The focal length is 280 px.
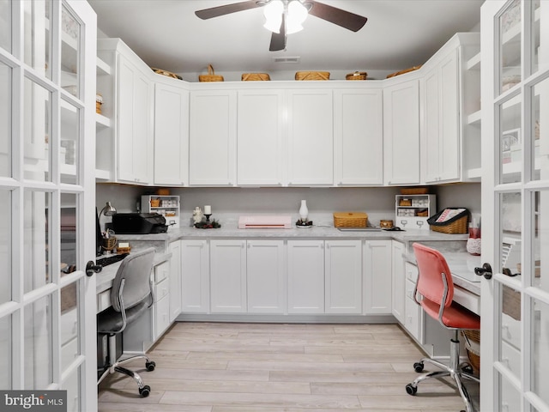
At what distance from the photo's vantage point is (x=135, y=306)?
6.51 ft

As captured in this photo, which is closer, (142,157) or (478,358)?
(478,358)

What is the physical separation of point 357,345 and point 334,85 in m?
2.61

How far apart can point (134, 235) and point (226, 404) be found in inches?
64.1

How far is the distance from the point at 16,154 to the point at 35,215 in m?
0.21

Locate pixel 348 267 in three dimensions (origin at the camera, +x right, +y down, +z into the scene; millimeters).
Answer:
(746, 617, 2850)

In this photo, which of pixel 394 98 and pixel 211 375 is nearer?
pixel 211 375

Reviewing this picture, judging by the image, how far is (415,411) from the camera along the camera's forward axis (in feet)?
5.49

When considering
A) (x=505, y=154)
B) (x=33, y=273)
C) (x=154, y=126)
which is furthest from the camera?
(x=154, y=126)

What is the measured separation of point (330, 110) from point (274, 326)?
2.36 metres

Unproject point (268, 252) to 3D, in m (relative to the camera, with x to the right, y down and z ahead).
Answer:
(-0.07, 0.47, 2.88)

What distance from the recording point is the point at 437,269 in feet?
5.52

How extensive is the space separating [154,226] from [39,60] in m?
1.89

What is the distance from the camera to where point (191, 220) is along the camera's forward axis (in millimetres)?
3521

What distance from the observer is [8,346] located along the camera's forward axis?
792 mm

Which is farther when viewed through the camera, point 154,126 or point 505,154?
point 154,126

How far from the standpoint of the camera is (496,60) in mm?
1178

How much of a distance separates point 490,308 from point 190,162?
2.87 m

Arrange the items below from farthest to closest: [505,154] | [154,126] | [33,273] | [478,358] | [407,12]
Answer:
[154,126] > [407,12] > [478,358] > [505,154] > [33,273]

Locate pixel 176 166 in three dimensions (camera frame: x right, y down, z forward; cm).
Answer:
(-107, -43, 309)

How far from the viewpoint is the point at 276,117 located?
314cm

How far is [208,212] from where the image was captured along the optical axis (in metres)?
3.32

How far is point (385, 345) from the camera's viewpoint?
2.45 metres
